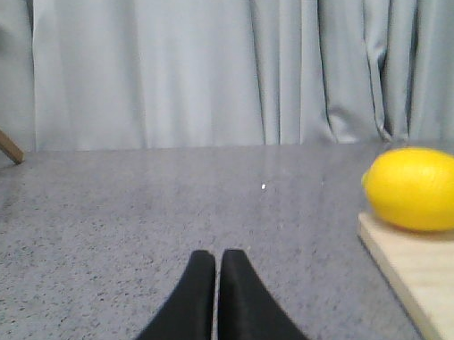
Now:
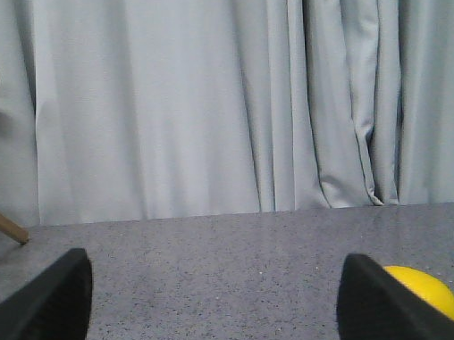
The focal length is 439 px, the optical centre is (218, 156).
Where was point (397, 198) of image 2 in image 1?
[407, 133]
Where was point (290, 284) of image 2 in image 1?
[294, 194]
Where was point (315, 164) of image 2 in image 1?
[323, 94]
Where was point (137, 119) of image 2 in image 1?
[138, 40]
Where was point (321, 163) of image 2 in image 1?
[329, 93]
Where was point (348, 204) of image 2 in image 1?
[355, 139]
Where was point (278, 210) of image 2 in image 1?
[283, 143]
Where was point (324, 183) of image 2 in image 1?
[332, 116]
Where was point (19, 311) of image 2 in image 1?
on the gripper
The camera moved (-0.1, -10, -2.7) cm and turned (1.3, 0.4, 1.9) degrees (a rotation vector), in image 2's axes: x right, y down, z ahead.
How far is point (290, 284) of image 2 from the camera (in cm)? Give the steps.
Match in image 1: (294, 194)
Lens distortion: small
With the camera's turn undone = (294, 194) rotated by (-1.3, -0.4, -1.9) degrees = (292, 202)
Parallax in y = 202 - 284 = -82 px
Pixels from centre = 202 - 156 = 46 px
Depth = (focal length * move down - pixels from centre * move ahead) / parallax = (439 * (-10) - 46 * (-2.7)) / (-82) = (-4390 - (-124.2)) / (-82) = -4265.8 / (-82) = 52.0 cm
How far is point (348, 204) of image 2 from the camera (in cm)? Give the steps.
Match in image 1: (355, 139)
Lens distortion: small
With the camera's turn undone = (355, 139) rotated by (-1.3, -0.4, -1.9) degrees = (351, 145)
Parallax in y = 145 - 204 = -59 px
Pixels from centre = 145 - 156 = -11 px
Depth = (focal length * move down - pixels from centre * move ahead) / parallax = (439 * (-10) - (-11) * (-2.7)) / (-59) = (-4390 - 29.7) / (-59) = -4419.7 / (-59) = 74.9 cm
